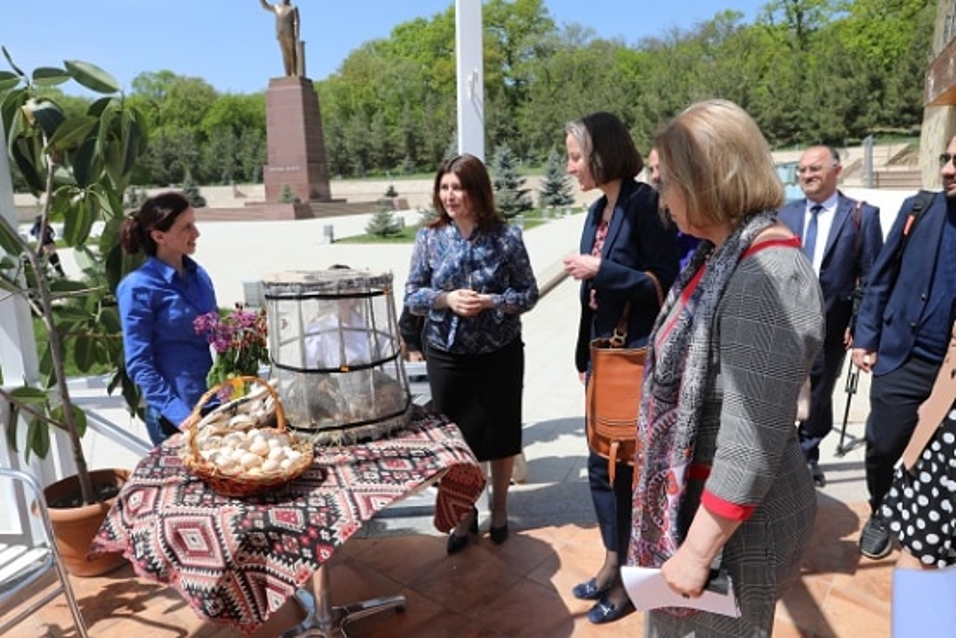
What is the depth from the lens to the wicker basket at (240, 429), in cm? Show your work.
Opposite edges: (182, 449), (313, 448)
Real size across the view ≈ 32.3 cm
Size in the image = √((313 - 182)² + (449 - 448)²) = 131 px
Focal length ≈ 680 px
Distance from the camera = focal length · real size / size in the image = 680 · 32.3 / 131 = 167.7 cm
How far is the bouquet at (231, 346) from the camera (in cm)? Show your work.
Opposite edges: (237, 305), (254, 376)
Real size across the view ≈ 22.4 cm
Size in the image = √((254 - 237)² + (376 - 305)²) = 73 px
Distance from the camera = focal length · real size / size in the image = 680 · 22.4 / 73 = 208.7 cm
